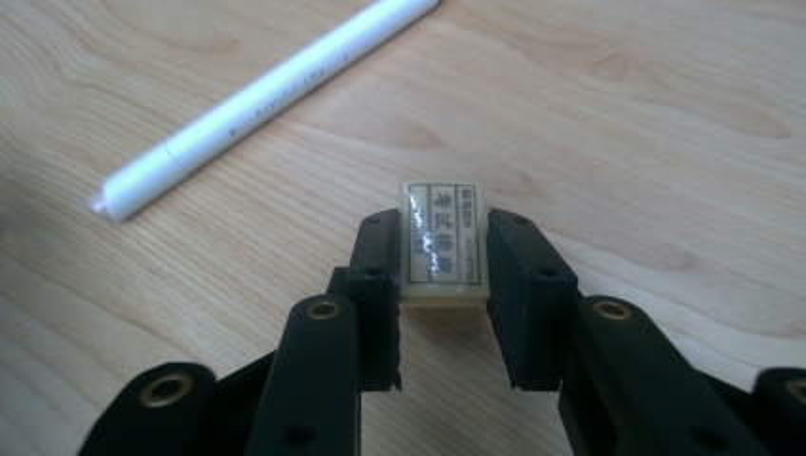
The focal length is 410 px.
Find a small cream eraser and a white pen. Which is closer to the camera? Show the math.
Small cream eraser: pixel (443, 249), depth ≈ 9.1 cm
White pen: pixel (265, 94), depth ≈ 13.9 cm
Comparison: 9.1 < 13.9
Closer to the camera: small cream eraser
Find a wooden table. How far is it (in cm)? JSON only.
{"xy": [666, 114], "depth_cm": 13.7}
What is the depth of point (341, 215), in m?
0.130
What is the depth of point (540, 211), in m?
0.126
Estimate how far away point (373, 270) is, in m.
0.075
